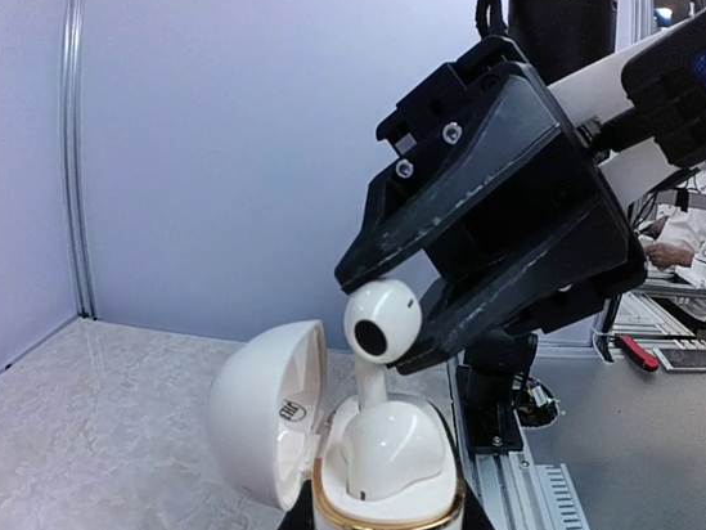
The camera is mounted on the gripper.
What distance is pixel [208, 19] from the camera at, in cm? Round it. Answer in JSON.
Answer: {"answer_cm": 68}
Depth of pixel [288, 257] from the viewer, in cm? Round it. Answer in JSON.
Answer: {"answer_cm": 79}
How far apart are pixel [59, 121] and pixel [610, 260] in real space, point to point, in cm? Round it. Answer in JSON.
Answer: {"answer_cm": 93}
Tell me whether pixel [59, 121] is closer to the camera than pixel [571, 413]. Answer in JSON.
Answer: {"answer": false}
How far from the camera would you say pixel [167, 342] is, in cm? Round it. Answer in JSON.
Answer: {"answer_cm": 73}
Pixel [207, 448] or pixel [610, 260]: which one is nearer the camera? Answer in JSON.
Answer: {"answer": "pixel [610, 260]"}
